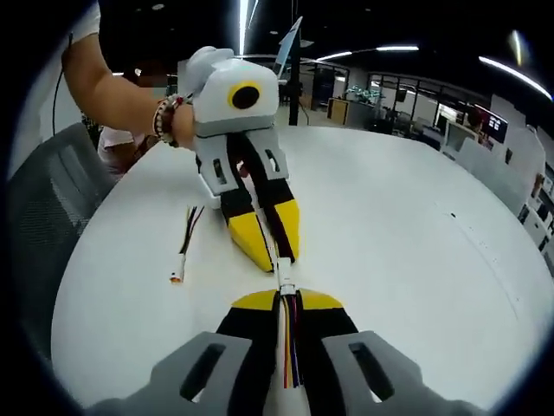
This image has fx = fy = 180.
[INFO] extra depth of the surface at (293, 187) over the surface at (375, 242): 7.5 centimeters
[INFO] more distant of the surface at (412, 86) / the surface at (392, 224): The surface at (412, 86)
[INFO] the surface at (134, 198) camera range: 21.7 centimeters
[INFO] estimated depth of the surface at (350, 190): 25.1 centimeters
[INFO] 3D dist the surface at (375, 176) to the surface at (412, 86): 564.8 centimeters
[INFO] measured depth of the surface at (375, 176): 29.6 centimeters
